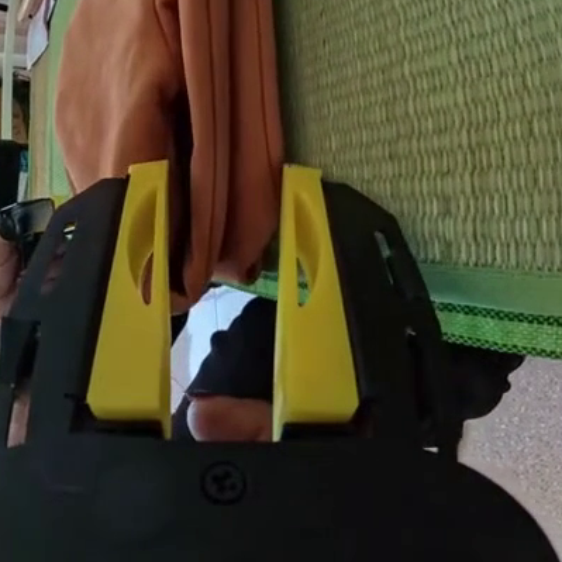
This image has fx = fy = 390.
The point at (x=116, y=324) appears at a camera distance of 0.07 meters.
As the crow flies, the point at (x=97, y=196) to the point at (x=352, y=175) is 0.10 meters.
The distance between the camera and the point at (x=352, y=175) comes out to 0.15 meters.
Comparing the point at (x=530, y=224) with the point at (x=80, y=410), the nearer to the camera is the point at (x=80, y=410).
